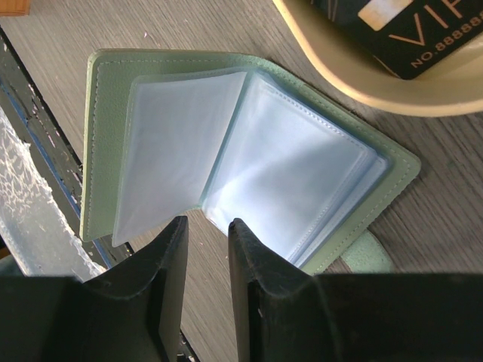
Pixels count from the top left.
Which way should the camera turn, left or right, for the green cover at (115,65) to still be visible after whatever is at the centre of the current view has left the frame?
A) left B) right
Answer: A)
Would turning the camera left reduce the error in centring the green cover at (115,65)?
A) yes B) no
Answer: A)
